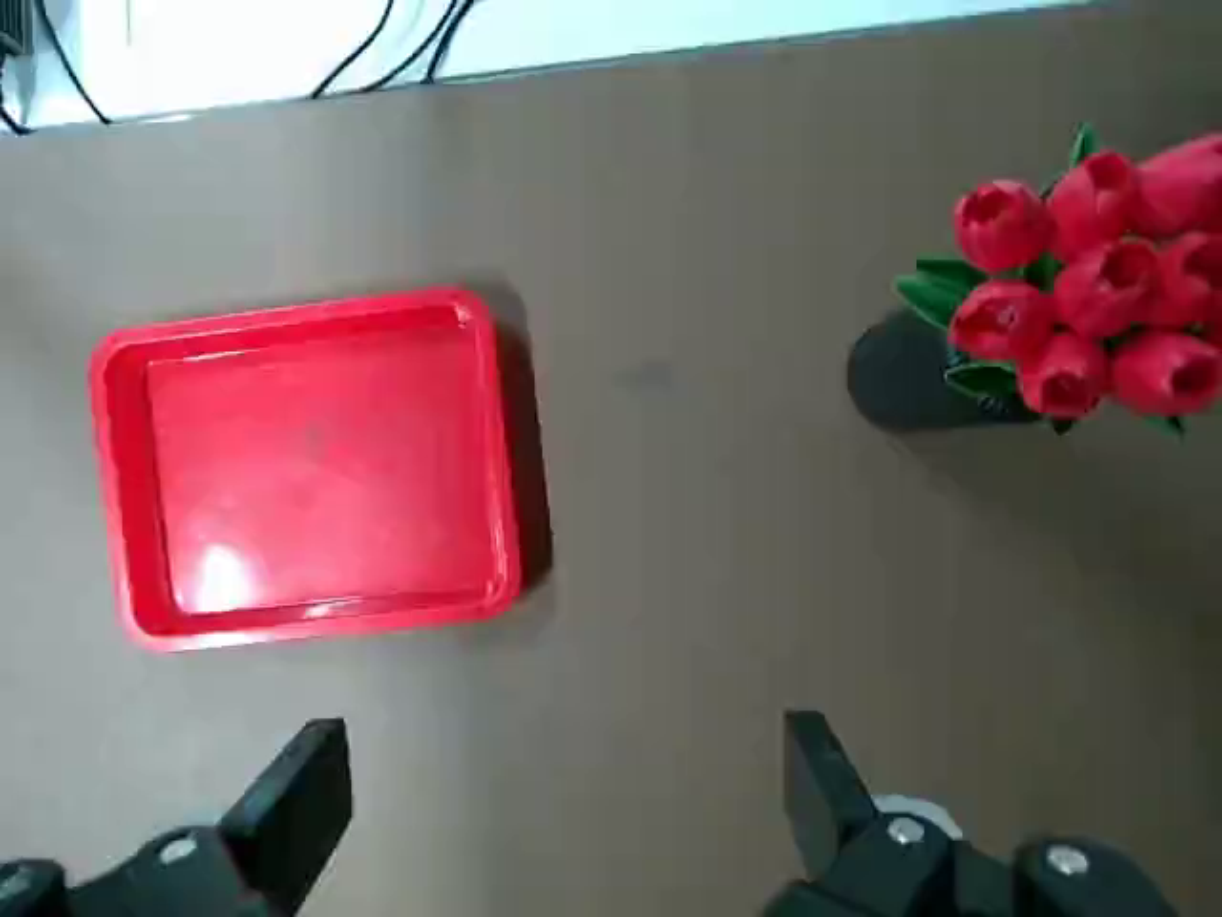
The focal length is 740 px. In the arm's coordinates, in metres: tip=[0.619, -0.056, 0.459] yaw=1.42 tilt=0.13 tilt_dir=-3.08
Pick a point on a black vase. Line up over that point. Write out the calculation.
Black vase: at (898, 362)
Where the gripper would land: (621, 534)
Gap right in the picture ≈ 0.187 m
Gap up in the picture ≈ 0.123 m
Picture right, in the arm's axes = (cos(yaw), sin(yaw)) = (cos(1.42), sin(1.42)) = (0.150, 0.989)
Picture up, in the arm's axes = (-sin(yaw), cos(yaw)) = (-0.989, 0.150)
Move = gap right × picture right + gap up × picture up = 0.187 × (0.150, 0.989) + 0.123 × (-0.989, 0.150) = (-0.094, 0.203) m
New position = tip + move = (0.619, -0.056) + (-0.094, 0.203) = (0.525, 0.147) m
Length of the move = √((-0.094)² + 0.203²) = 0.224 m
Lined up to begin with (within 0.02 m)? 0.224 ≥ 0.02, so no
